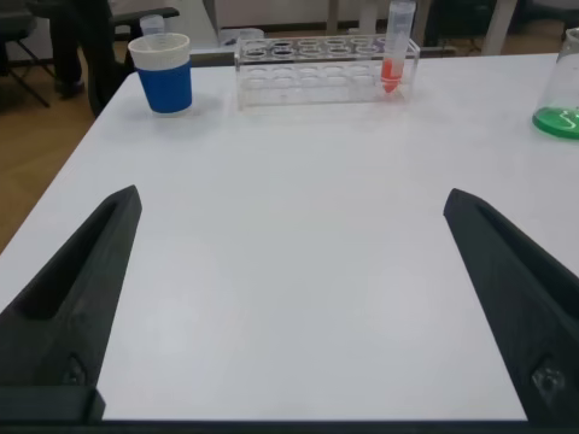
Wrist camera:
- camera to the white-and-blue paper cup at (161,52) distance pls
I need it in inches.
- about 18 in
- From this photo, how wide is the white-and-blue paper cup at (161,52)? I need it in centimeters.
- about 6 cm
